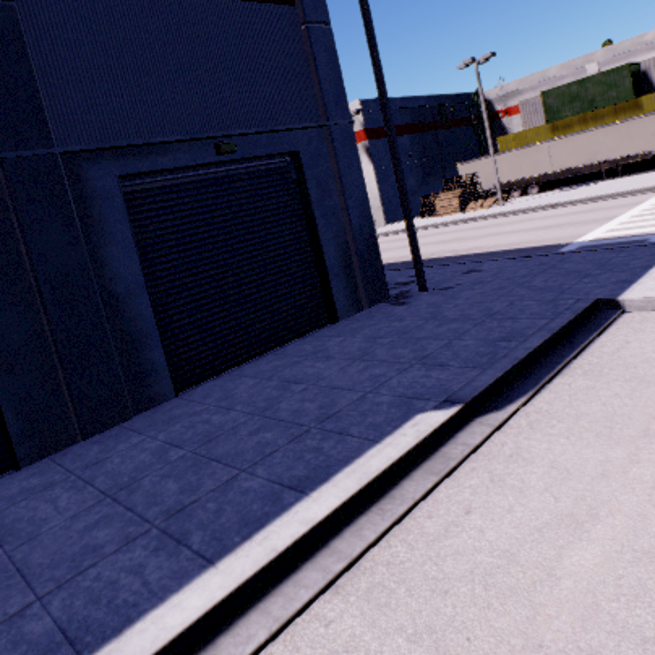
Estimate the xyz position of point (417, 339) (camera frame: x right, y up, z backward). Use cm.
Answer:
(166, -19, -1037)

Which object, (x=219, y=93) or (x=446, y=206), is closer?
(x=219, y=93)

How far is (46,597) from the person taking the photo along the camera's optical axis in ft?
15.5

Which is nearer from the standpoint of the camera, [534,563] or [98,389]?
[534,563]

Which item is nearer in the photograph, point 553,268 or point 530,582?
point 530,582

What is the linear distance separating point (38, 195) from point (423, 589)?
25.5 feet

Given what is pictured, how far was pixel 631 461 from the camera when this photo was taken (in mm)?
5755

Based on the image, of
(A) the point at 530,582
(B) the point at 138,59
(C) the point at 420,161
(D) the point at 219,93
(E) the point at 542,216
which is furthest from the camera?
(C) the point at 420,161

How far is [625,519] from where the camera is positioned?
4.94 meters

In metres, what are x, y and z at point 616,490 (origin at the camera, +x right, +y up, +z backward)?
(2.61, -1.47, -5.34)

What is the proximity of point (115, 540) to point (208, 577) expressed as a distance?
148 cm

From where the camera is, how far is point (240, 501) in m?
5.77

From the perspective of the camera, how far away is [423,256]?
76.2ft

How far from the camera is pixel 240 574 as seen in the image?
4.57m

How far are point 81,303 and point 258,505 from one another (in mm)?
5047

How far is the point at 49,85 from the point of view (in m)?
8.16

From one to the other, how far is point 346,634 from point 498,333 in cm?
663

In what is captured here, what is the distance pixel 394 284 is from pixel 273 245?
18.1 ft

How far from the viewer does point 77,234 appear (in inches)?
330

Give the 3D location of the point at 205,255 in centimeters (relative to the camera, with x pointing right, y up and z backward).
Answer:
(-270, 159, -1094)

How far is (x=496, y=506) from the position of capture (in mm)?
5402

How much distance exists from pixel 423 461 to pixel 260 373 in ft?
15.5

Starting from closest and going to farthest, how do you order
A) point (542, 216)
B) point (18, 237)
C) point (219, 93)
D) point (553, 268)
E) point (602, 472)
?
point (602, 472) → point (18, 237) → point (219, 93) → point (553, 268) → point (542, 216)
